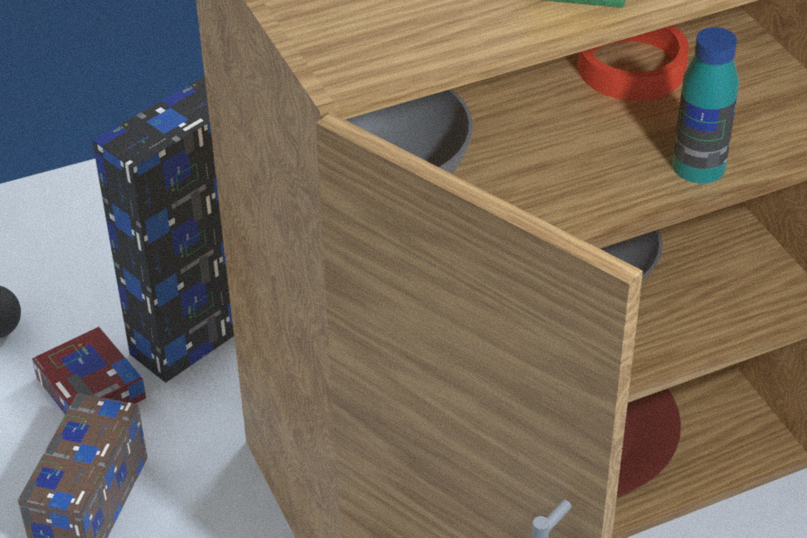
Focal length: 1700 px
distance camera the bottle at (707, 108)
A. 1.28 m B. 2.36 m C. 0.70 m
A
Depth of the box at (85, 471) from the viewer?
A. 2.44 m B. 3.86 m C. 0.98 m D. 1.54 m
D
From the viewpoint of this shot, is the surface at (627, 508) under 3 m away?
A. No B. Yes
B
Please tell me the depth of the surface at (559, 50) as seen from the camera.
A. 1.15 m B. 0.46 m C. 0.72 m
A
Compute the depth of the surface at (514, 293) in camera coordinates.
A. 0.53 m B. 1.05 m
B
